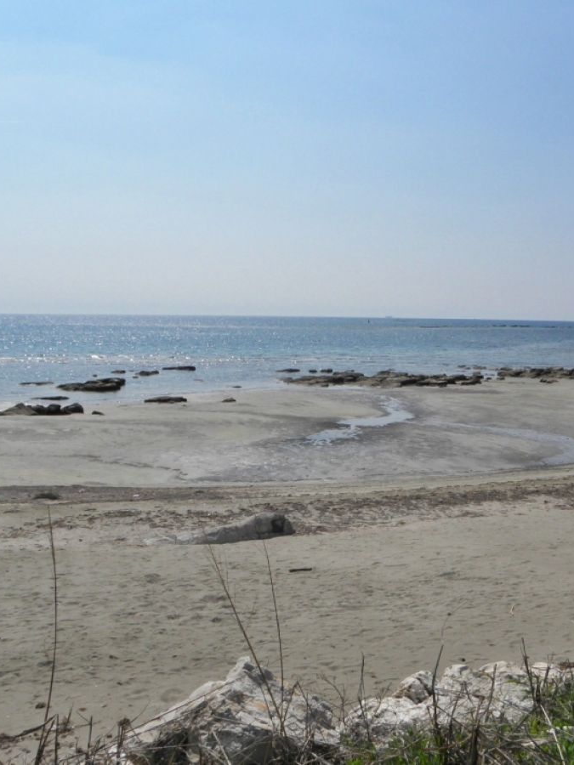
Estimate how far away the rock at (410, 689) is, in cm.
476.6
